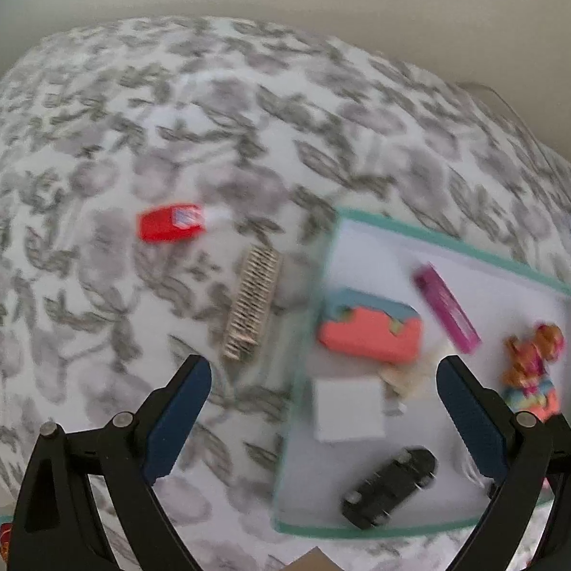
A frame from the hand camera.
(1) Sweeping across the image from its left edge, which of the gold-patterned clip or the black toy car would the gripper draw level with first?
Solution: the gold-patterned clip
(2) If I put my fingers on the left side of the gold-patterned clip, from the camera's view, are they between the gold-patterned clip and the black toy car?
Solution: no
